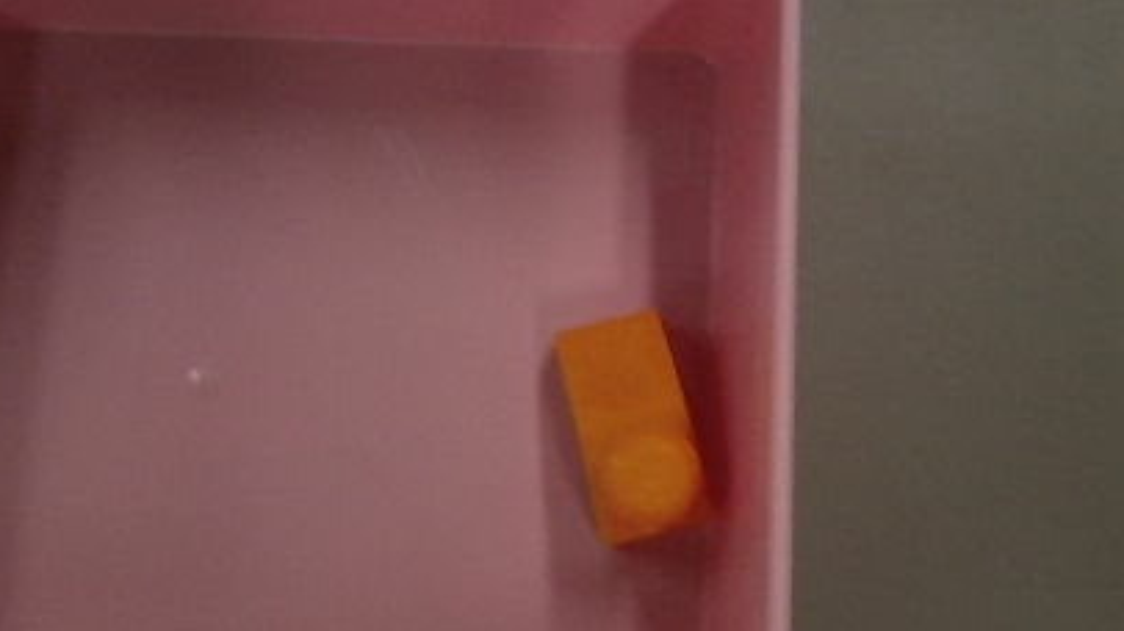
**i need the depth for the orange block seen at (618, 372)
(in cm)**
Its depth is about 36.2 centimetres.

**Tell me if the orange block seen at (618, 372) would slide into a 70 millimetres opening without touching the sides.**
Yes

